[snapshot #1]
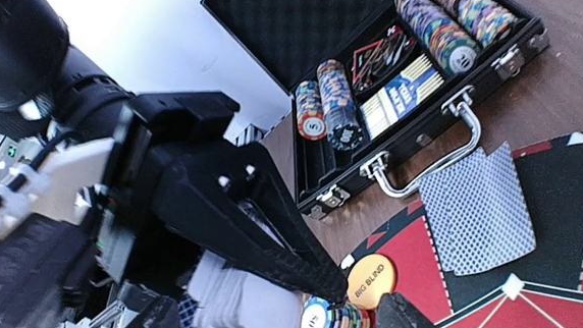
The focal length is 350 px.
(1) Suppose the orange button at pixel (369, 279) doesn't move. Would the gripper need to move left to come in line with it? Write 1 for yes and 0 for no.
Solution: 0
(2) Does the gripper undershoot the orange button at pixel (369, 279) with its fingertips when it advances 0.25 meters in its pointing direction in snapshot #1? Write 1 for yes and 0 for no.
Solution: 0
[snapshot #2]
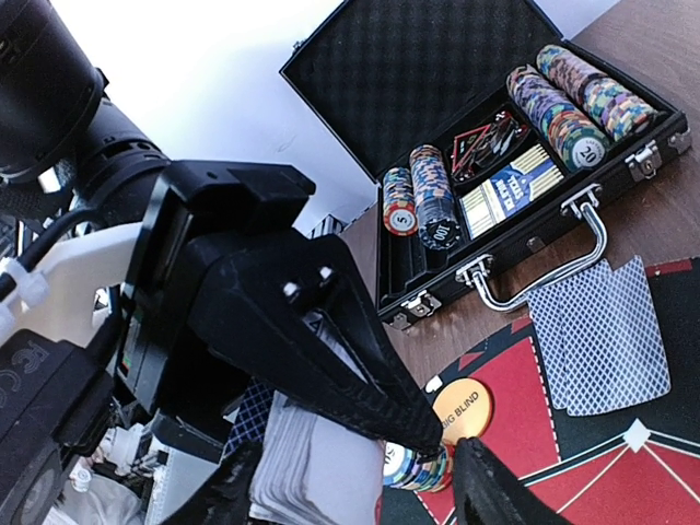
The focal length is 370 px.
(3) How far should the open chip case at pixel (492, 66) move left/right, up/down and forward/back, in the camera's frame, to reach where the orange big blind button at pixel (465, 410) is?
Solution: Left: 0.083 meters, down: 0.323 meters, back: 0.138 meters
